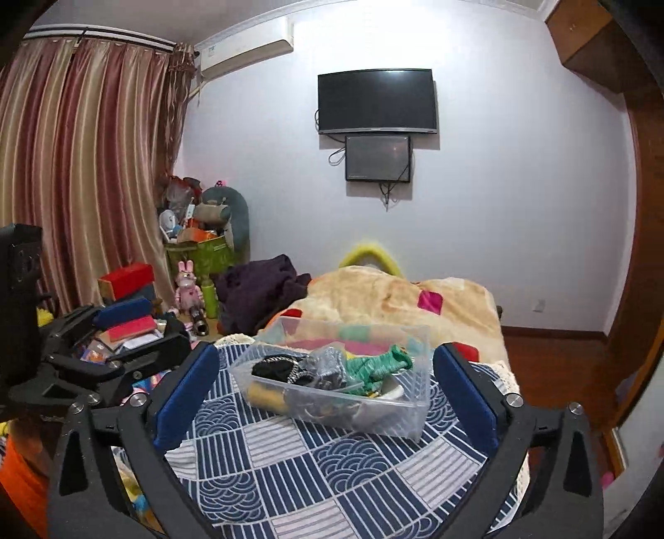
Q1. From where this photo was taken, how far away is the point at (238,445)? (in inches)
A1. 10.6 inches

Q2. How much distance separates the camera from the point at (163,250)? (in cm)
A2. 163.8 centimetres

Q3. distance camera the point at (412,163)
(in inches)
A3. 55.0 inches

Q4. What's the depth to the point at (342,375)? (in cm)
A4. 28.4 centimetres

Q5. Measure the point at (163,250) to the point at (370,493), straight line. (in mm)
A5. 1956 millimetres

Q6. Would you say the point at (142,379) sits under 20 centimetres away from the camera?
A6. yep

